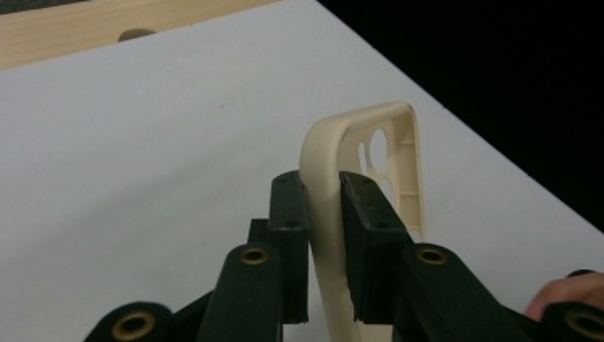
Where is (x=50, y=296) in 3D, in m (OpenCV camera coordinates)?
(-0.151, 0.075, 0.202)

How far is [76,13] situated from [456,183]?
0.446 m

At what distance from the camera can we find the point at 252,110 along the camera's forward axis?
342mm

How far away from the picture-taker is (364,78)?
1.405 ft

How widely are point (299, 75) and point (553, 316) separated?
365 millimetres

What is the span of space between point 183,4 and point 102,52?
0.513 feet

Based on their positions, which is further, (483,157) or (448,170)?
(483,157)

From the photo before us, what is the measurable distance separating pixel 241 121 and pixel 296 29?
18.1cm

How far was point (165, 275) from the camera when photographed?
230 mm

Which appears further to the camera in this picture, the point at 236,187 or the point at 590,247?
the point at 590,247

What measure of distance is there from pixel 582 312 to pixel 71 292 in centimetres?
24.4

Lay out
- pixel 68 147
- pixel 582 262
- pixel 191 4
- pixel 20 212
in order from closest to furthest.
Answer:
1. pixel 20 212
2. pixel 68 147
3. pixel 582 262
4. pixel 191 4

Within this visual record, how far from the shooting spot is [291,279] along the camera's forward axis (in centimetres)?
7.8

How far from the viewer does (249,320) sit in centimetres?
5.3

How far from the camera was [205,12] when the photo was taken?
1.451 ft

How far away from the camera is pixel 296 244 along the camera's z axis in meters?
0.077

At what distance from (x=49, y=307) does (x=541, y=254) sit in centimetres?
41.7

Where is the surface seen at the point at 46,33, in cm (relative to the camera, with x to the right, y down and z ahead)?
(-25.7, -13.9, 34.4)

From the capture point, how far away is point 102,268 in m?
0.220

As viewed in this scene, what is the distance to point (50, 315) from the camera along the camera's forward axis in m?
0.197

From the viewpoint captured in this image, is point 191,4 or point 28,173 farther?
point 191,4

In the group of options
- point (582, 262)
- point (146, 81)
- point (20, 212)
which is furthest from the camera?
point (582, 262)

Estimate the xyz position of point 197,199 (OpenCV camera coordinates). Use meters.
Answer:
(-0.081, 0.022, 0.269)
